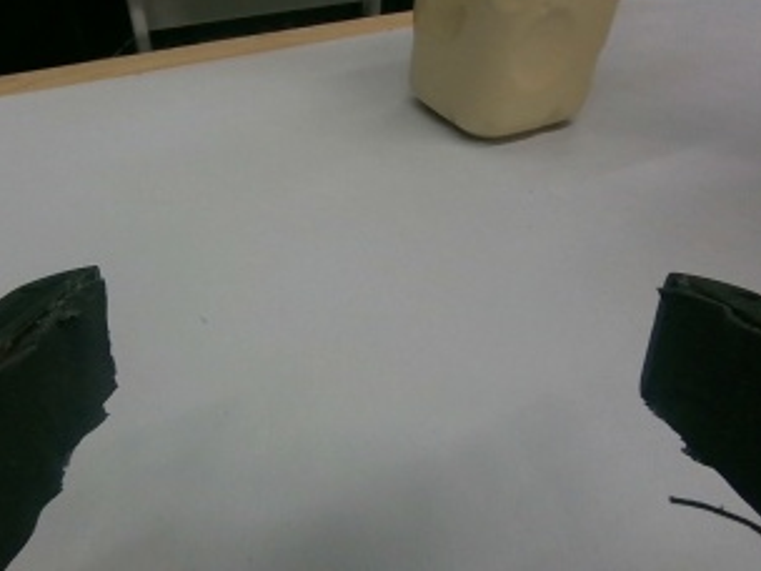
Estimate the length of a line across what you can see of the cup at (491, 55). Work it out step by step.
Actual size ≈ 9.8 cm
Edge pixels: (411, 55), (599, 55)
Size in the image = 599 - 411 = 188 px
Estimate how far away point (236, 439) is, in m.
0.163
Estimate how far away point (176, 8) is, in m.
1.597
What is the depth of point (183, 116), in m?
0.325
